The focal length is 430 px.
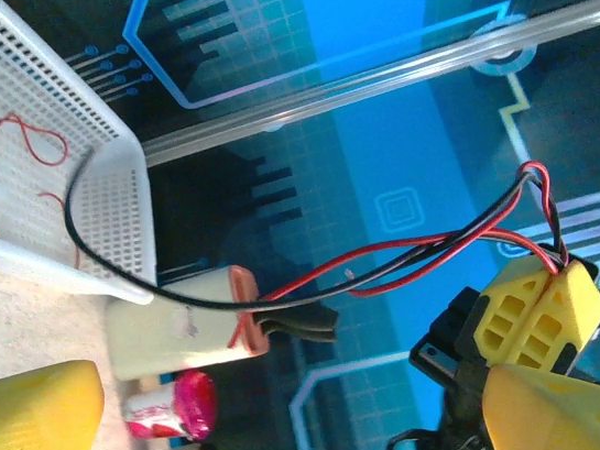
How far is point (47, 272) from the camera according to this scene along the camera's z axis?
38.1 centimetres

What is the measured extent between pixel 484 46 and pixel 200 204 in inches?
24.09

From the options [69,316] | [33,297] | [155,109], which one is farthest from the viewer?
[155,109]

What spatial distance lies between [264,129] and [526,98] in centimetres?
48.8

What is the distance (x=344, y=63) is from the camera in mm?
787

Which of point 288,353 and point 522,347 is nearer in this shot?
point 522,347

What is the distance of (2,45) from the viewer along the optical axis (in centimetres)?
43.7

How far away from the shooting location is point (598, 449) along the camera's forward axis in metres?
0.062

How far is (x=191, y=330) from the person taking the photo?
1.922ft

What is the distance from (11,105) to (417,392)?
2.331 ft

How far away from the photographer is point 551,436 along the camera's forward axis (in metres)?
0.072

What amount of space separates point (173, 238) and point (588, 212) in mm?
742

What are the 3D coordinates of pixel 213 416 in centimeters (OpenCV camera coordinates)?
(-12.5, 27.6, 60.9)

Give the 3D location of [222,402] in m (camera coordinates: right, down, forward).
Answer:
(-0.137, 0.316, 0.754)

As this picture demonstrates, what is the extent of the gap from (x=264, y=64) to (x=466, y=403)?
2.091ft

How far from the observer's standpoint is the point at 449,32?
77.5 centimetres

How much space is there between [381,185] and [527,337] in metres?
0.598

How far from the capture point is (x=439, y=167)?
78.3cm

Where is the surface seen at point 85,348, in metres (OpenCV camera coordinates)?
(-0.283, 0.162, 0.550)

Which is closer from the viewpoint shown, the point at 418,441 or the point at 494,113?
the point at 418,441

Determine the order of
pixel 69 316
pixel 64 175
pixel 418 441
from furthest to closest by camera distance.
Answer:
pixel 64 175 → pixel 69 316 → pixel 418 441

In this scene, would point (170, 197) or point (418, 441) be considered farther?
point (170, 197)

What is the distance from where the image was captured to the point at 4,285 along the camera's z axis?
451mm
